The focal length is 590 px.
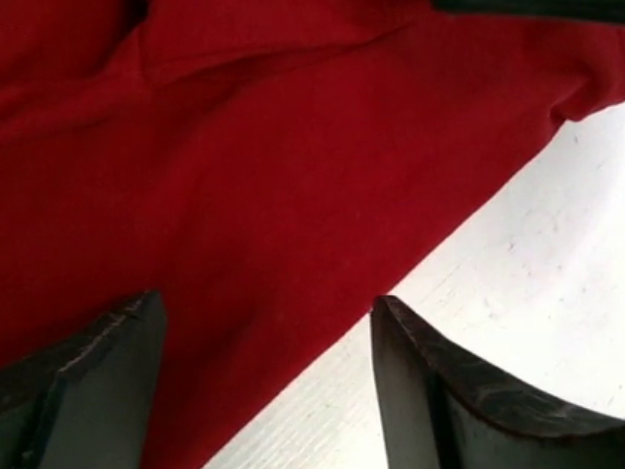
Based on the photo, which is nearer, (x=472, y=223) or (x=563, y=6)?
(x=563, y=6)

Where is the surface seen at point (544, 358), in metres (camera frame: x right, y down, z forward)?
(0.114, 0.061, 0.291)

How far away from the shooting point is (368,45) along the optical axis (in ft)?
0.614

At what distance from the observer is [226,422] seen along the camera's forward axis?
0.166m

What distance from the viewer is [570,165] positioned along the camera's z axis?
29.9 cm

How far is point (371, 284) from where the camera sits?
19.9cm

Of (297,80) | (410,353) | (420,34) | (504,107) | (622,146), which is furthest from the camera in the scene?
(622,146)

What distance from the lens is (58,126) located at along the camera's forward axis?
12.3 cm

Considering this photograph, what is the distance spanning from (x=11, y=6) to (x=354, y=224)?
0.114 m

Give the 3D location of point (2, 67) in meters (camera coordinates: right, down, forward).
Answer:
(-0.067, -0.036, 0.122)

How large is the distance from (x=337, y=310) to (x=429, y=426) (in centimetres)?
10.4

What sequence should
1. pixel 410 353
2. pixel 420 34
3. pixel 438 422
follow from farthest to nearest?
pixel 420 34 → pixel 410 353 → pixel 438 422

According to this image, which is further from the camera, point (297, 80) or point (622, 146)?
point (622, 146)

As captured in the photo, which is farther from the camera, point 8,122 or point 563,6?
point 563,6

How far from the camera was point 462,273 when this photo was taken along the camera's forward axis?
243 mm

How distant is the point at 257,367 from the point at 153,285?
0.043m

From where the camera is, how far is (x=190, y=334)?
15.5 cm

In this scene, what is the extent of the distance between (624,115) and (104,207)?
1.009 ft

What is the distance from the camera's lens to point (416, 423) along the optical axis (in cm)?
9.6

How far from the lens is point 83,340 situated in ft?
0.348

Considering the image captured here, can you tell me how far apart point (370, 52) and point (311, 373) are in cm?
10.6

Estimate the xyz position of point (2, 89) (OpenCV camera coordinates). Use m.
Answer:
(-0.064, -0.030, 0.117)
